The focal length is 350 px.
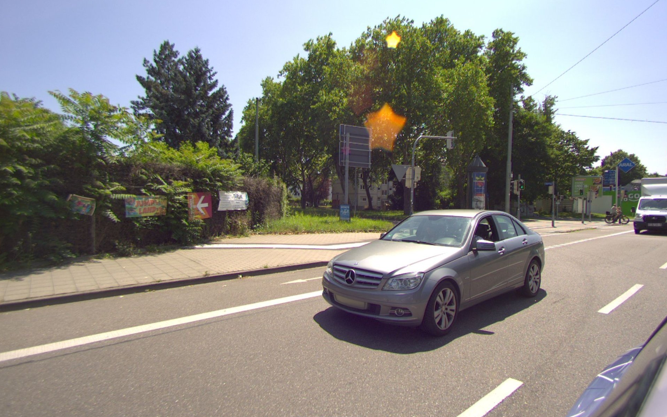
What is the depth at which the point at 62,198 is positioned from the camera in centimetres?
779

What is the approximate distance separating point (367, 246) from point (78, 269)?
6.21m

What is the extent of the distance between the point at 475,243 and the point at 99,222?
336 inches

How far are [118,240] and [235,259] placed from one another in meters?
3.14

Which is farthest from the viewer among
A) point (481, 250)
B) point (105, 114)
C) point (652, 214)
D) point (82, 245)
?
point (652, 214)

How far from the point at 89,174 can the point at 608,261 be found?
45.8 ft

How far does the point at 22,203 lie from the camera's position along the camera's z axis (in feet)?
23.0

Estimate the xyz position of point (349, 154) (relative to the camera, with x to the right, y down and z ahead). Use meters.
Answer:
(0.97, -3.11, 20.74)

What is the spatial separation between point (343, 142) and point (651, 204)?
1898 centimetres

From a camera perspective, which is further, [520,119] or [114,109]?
[520,119]

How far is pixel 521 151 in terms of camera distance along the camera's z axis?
4684 centimetres

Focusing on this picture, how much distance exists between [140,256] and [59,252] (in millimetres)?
1639

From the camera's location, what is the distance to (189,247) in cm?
1027

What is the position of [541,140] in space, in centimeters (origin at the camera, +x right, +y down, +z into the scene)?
(2707, -857, 4550)

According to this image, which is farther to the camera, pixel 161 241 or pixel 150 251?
pixel 161 241

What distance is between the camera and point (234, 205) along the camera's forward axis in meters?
13.1

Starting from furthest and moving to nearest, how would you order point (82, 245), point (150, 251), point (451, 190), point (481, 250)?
point (451, 190), point (150, 251), point (82, 245), point (481, 250)

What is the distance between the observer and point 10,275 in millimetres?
6501

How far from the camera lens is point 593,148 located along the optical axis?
154ft

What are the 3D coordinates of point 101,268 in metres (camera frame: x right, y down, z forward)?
(-4.92, 1.23, 7.33)

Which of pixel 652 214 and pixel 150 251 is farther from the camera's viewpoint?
pixel 652 214

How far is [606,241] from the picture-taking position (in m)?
15.2

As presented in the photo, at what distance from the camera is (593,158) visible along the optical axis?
155ft
